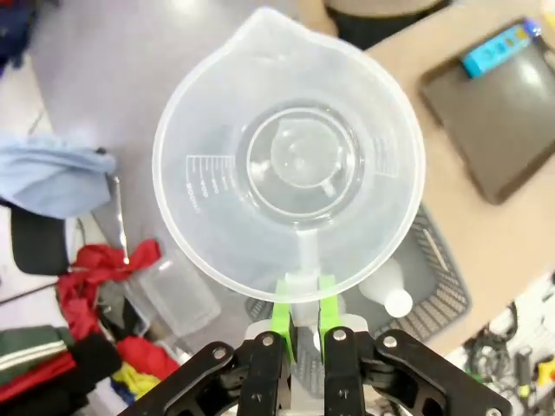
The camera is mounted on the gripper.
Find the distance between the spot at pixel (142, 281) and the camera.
roughly 149.6 cm
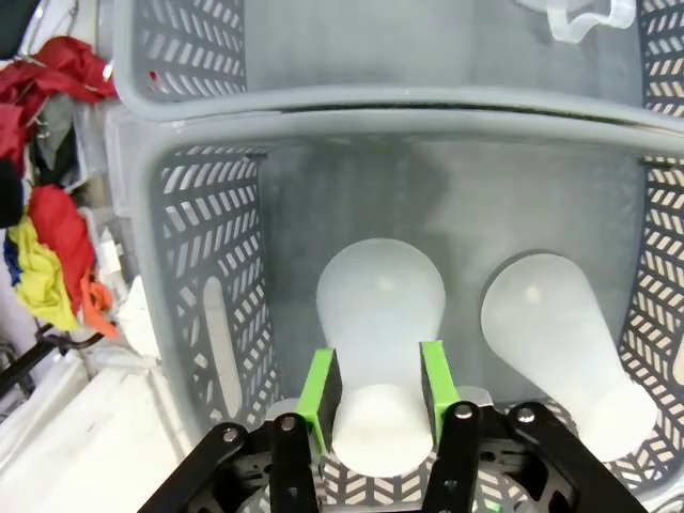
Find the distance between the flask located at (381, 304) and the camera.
roughly 19.7 cm
